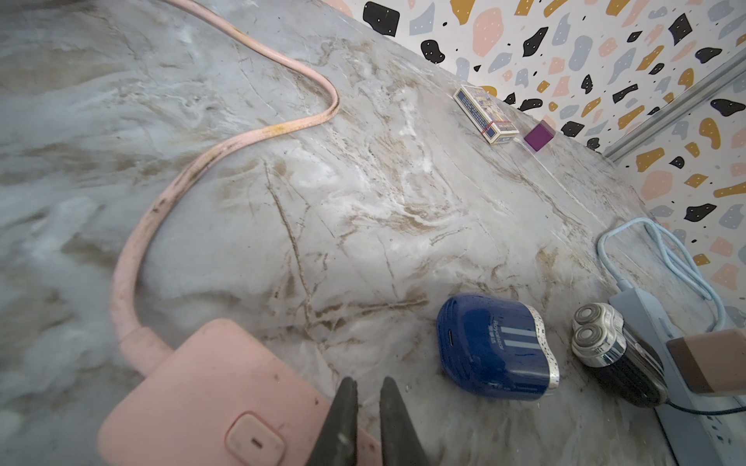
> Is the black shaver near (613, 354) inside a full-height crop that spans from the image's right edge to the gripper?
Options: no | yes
yes
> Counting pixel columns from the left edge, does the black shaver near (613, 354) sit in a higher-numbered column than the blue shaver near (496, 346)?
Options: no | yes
yes
